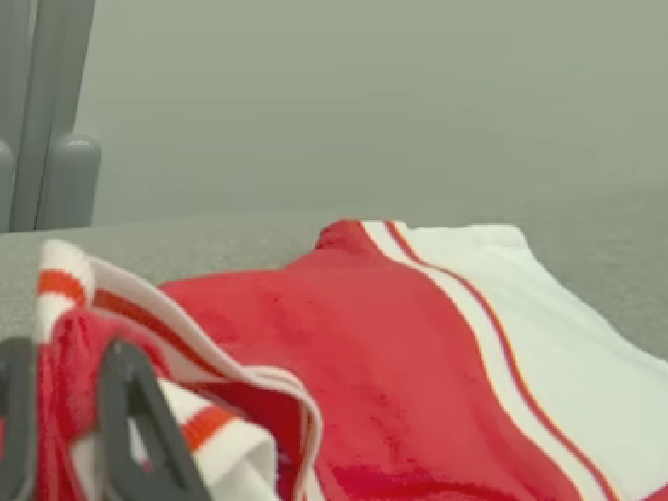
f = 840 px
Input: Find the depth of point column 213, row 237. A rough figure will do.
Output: Roughly 349 millimetres from the viewpoint.
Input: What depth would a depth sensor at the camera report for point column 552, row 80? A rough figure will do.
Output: Approximately 830 millimetres.
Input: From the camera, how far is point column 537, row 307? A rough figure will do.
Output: Roughly 317 millimetres from the viewpoint.
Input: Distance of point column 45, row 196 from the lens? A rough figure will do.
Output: That's 614 millimetres.
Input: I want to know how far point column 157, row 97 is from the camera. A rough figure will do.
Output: Roughly 621 millimetres from the viewpoint.
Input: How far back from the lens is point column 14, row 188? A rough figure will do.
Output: Maybe 589 millimetres.
